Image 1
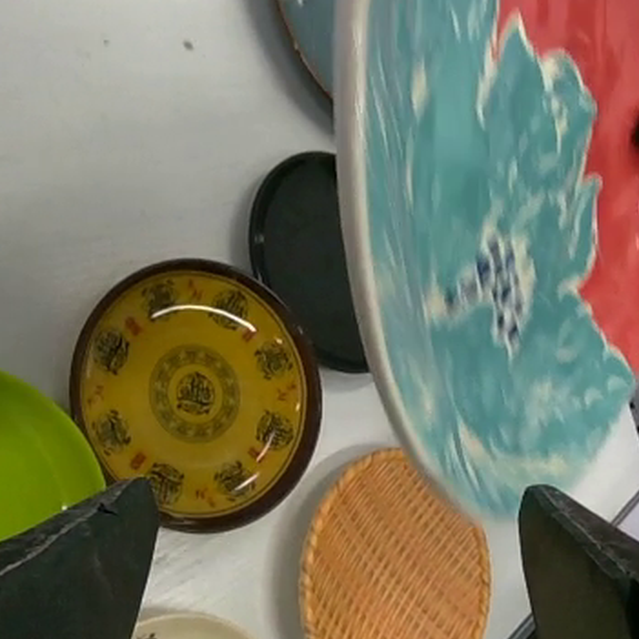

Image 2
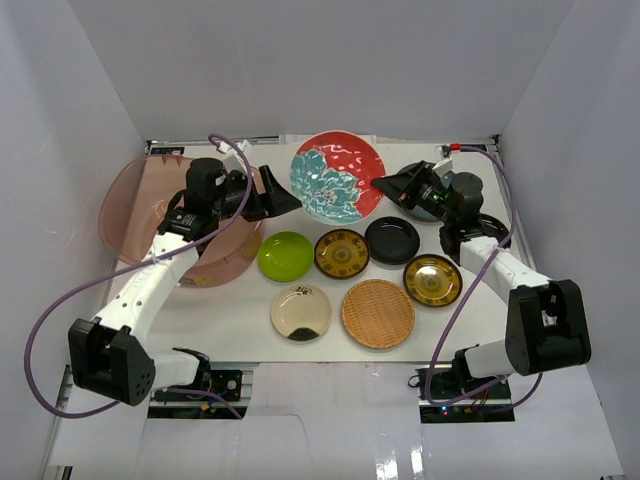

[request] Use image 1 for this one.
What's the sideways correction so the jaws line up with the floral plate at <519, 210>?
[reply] 2.0in right
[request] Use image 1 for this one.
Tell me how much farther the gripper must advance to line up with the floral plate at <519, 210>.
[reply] 3.7in
